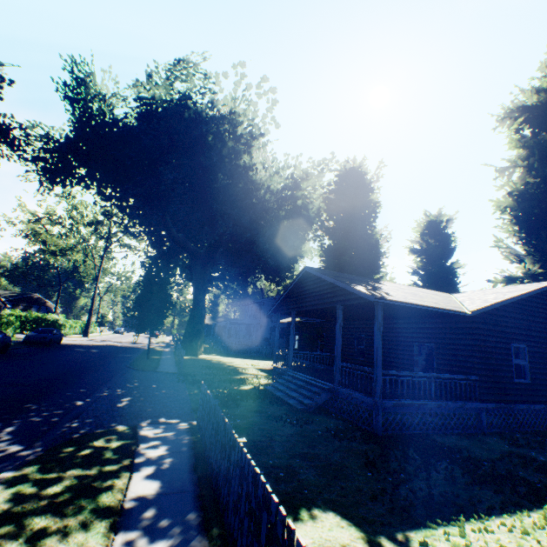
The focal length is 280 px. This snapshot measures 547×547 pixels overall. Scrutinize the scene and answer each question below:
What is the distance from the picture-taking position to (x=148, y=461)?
5.70 meters

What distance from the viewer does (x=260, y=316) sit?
141 ft

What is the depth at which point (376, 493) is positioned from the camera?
5529 mm

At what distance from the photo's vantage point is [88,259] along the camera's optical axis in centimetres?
4738

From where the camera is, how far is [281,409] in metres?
11.4

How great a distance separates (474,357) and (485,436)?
283 centimetres

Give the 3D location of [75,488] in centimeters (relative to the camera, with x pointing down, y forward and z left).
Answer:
(355, 455, 327)

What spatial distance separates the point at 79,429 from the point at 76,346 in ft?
87.3

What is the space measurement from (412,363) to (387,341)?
205cm

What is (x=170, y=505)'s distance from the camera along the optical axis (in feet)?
14.3

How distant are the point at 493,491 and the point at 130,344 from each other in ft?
132

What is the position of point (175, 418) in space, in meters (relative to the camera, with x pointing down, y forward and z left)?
(4.62, 8.79, 3.13)

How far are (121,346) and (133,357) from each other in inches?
470

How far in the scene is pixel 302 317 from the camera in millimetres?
20477

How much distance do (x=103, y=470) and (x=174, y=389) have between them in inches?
322

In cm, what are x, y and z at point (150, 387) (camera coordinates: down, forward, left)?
(525, 1273, 564)

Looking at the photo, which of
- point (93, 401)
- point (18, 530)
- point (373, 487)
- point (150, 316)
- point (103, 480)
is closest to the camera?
point (18, 530)

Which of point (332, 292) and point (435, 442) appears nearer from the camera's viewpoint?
point (435, 442)

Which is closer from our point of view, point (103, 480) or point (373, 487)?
point (103, 480)

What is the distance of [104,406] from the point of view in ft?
30.4

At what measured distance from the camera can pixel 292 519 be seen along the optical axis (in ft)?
14.7

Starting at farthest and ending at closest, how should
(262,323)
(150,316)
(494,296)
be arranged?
(262,323) > (150,316) > (494,296)

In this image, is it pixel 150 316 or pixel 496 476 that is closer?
pixel 496 476
